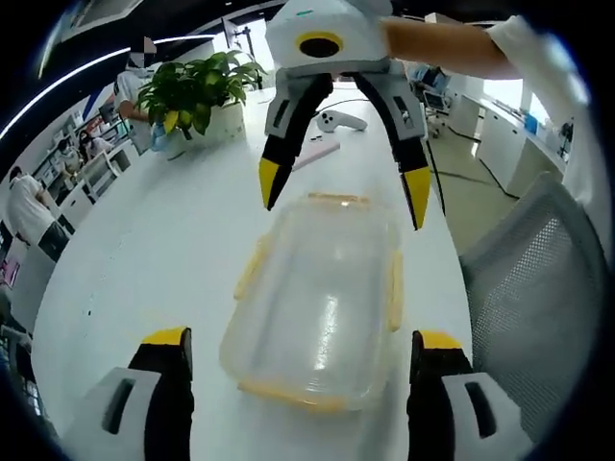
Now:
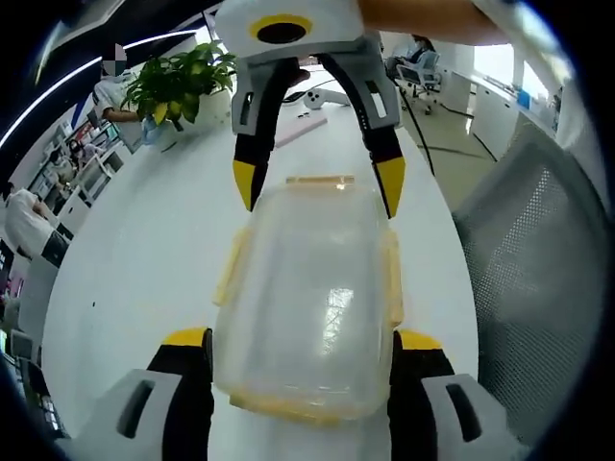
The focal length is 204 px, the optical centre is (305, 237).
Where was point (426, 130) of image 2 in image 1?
[435, 153]
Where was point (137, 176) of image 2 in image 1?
[143, 182]
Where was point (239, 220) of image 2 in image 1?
[245, 249]
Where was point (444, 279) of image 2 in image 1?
[445, 325]
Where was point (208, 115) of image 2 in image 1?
[218, 128]
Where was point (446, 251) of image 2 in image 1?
[450, 295]
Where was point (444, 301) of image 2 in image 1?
hidden
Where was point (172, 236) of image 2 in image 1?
[175, 256]
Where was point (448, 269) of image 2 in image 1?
[450, 314]
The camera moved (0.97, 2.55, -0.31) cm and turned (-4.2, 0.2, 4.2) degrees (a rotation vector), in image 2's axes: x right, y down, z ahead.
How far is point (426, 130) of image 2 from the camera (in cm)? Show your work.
Match in image 1: (435, 153)
Lens distortion: too large to triangulate
Depth by eye ~ 184.3 cm
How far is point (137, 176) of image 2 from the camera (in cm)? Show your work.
Match in image 1: (143, 182)
Lens distortion: too large to triangulate
Depth by eye ~ 48.4 cm
